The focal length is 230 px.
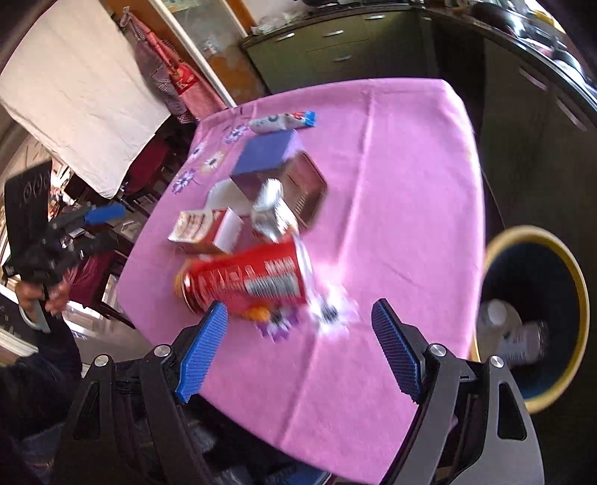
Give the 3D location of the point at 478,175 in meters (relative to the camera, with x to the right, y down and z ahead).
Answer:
(0.220, -0.086, 0.204)

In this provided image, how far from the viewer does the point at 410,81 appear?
0.298 metres

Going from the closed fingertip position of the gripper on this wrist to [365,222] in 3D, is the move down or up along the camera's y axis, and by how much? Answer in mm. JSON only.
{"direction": "up", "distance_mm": 62}

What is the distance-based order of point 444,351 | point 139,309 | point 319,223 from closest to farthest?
point 444,351 < point 319,223 < point 139,309

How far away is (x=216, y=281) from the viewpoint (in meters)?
0.171

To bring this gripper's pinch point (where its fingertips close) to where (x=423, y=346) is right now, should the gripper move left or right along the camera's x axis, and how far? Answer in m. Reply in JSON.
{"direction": "right", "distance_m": 0.048}

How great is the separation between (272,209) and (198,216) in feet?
0.533

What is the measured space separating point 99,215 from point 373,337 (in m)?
0.334

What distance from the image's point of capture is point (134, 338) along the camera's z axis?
1.268 m

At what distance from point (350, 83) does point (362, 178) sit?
248mm

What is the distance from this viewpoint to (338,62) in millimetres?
1278

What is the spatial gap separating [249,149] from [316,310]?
0.741 feet

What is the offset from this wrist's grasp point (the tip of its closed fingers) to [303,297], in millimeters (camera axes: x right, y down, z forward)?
(4, 4, 49)

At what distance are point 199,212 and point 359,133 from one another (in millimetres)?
263

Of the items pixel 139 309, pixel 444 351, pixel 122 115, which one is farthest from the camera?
pixel 122 115

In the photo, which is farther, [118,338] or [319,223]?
[118,338]

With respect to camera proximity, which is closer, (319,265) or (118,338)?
(319,265)

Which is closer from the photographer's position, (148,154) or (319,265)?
(319,265)

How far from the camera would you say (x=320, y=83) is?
1470mm

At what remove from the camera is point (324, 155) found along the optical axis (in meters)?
0.313

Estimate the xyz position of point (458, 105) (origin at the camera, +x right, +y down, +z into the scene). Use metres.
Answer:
(0.266, -0.232, 0.253)

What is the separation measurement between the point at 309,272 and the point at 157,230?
0.368 m

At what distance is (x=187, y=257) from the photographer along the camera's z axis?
328 millimetres

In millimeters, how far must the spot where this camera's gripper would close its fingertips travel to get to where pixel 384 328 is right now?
52

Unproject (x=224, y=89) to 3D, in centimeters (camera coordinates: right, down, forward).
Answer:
(-42.3, -92.7, 108.5)

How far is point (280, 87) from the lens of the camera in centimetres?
155.4

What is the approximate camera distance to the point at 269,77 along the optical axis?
1.466m
